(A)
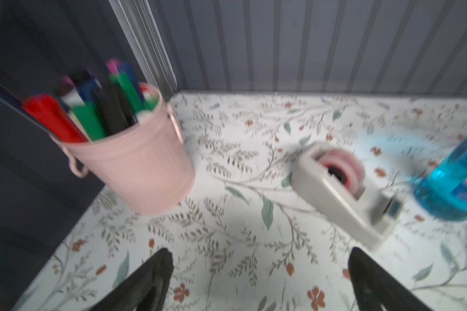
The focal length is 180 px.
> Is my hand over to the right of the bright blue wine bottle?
no
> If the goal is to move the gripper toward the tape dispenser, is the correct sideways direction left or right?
right
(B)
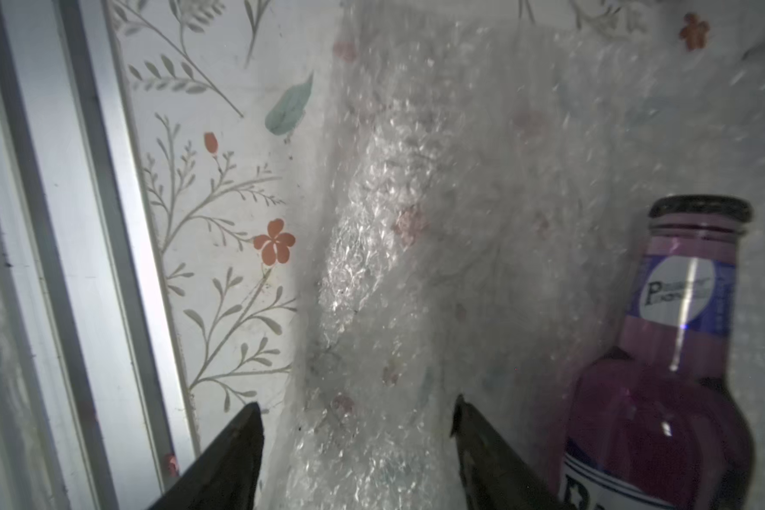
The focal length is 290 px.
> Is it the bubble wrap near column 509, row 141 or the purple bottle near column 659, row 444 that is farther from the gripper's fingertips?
bubble wrap
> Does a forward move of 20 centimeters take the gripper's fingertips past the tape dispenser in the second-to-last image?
yes
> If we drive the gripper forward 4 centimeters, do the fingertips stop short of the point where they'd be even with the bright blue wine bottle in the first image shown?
yes
